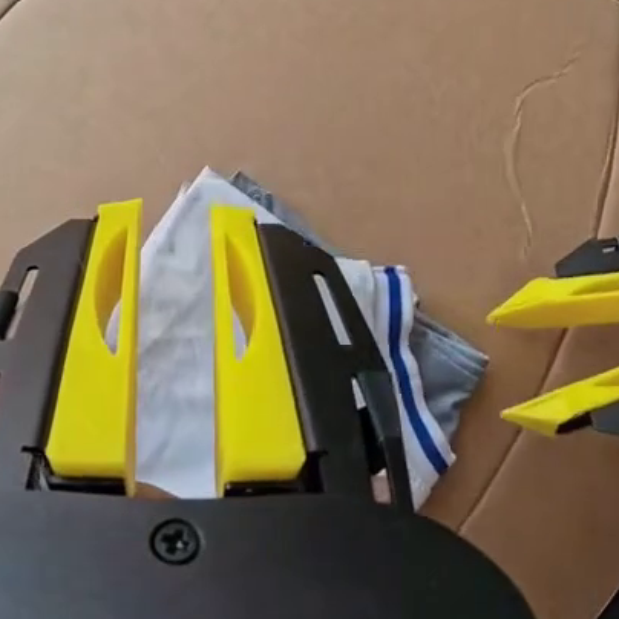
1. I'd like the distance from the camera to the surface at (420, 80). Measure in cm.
29.2 centimetres.
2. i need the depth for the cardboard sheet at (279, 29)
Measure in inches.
10.7 inches.
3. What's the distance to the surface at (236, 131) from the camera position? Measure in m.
0.262 metres.
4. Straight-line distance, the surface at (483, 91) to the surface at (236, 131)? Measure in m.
0.197 metres.
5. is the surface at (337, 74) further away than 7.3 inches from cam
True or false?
True.
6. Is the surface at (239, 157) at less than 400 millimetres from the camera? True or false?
True.
